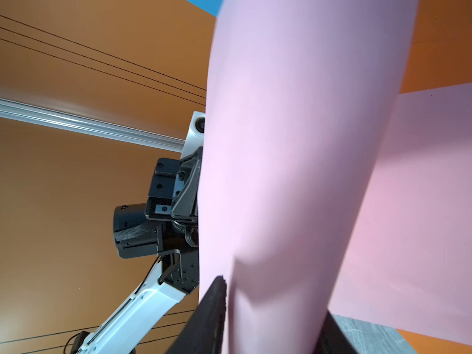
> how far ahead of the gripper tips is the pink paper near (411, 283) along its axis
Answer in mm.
around 78 millimetres
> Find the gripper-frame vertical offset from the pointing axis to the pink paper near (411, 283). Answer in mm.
104 millimetres down
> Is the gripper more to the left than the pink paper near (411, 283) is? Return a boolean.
true
